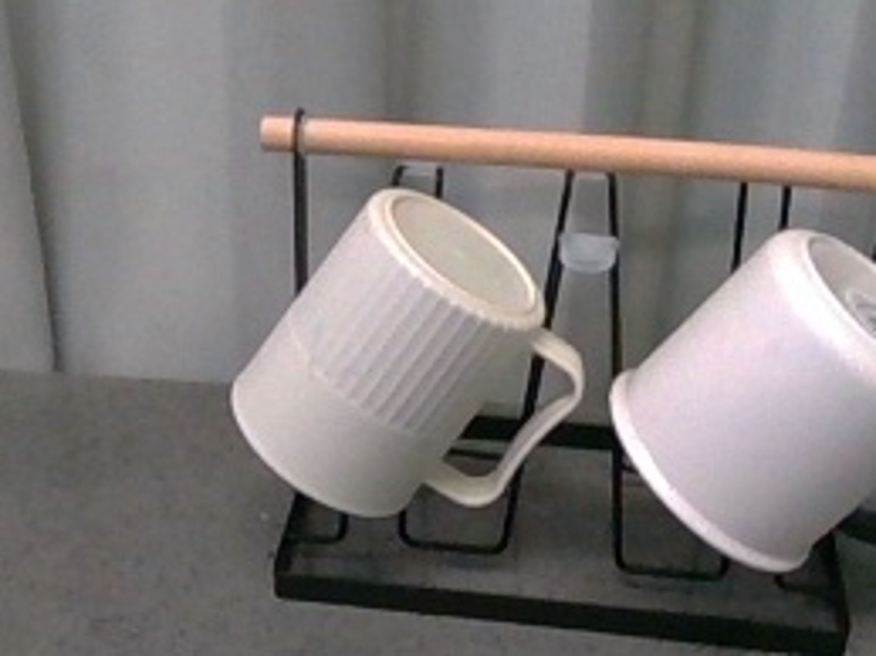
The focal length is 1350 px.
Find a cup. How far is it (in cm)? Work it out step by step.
Position in the image: (417, 312)
Opposite edges: (319, 499), (510, 254)
Span in the image = sqrt((510 - 319)^2 + (499 - 254)^2) = 311 px
Real span ≈ 11.4 cm
Depth = focal length * real span / span in the image = 1350 * 11.4 / 311 = 49.5 cm
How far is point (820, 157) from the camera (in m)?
0.48
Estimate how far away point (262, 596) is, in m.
0.54
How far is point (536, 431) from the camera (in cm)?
50.6
